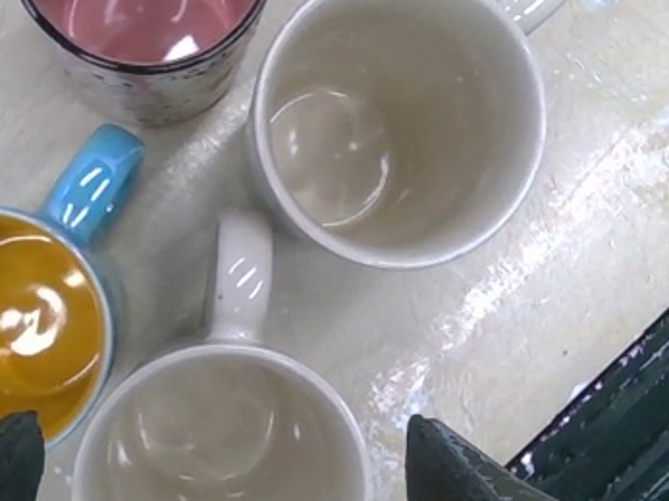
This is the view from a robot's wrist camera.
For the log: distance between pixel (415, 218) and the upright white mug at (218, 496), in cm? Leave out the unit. 15.4
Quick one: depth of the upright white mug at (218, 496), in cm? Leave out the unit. 36.7
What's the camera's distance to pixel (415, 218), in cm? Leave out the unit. 32.8
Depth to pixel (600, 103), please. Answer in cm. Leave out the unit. 42.1
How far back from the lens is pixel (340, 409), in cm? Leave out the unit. 25.3
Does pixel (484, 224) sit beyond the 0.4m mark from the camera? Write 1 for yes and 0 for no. 0
